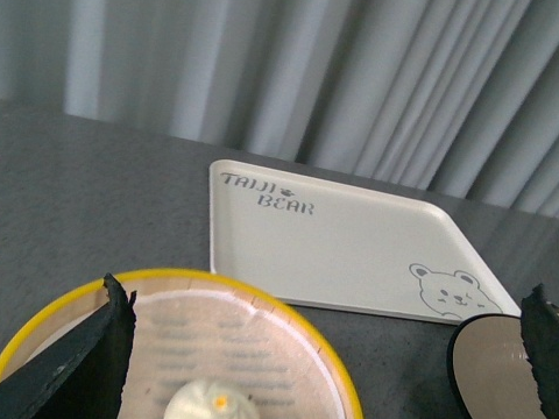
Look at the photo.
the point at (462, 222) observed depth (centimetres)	78
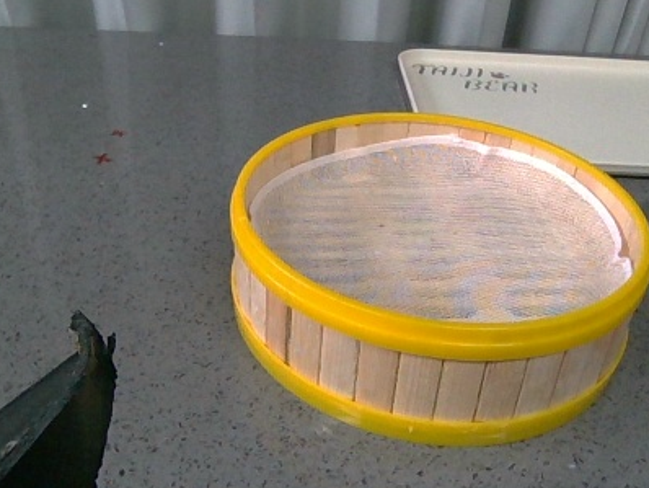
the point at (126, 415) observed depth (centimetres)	30
